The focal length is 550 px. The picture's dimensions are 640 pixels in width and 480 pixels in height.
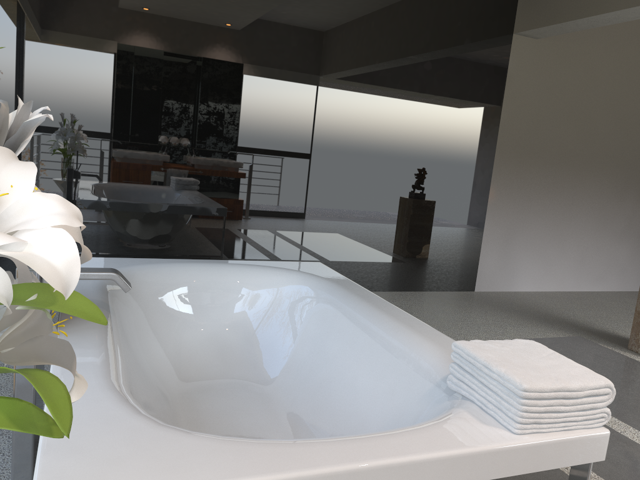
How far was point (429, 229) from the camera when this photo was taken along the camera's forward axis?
484cm

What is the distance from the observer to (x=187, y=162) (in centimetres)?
395

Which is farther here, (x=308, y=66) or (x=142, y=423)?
(x=308, y=66)

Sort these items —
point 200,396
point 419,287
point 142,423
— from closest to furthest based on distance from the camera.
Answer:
point 142,423
point 200,396
point 419,287

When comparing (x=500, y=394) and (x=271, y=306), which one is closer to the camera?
(x=500, y=394)

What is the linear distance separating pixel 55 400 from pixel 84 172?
3.39m

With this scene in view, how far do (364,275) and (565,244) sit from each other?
223 centimetres

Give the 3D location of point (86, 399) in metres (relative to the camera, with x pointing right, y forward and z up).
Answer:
(-0.54, 1.29, -0.38)

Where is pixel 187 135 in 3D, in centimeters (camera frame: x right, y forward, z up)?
(-93, 392, 70)

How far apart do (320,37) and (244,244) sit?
166 cm

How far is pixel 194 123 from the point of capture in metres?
3.93

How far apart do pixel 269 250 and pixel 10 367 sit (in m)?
2.09

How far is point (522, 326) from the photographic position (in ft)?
13.6

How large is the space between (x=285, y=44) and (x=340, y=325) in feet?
8.08

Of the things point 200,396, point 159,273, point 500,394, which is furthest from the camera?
point 159,273

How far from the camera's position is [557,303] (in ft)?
16.5

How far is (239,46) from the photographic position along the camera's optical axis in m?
3.95

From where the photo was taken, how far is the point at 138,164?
3.83 m

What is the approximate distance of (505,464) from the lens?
129 centimetres

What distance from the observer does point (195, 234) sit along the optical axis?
407 centimetres

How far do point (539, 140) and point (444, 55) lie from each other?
130 centimetres

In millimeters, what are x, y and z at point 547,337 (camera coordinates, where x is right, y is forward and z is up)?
(1615, 3940, -730)

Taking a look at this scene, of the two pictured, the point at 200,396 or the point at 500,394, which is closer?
the point at 500,394
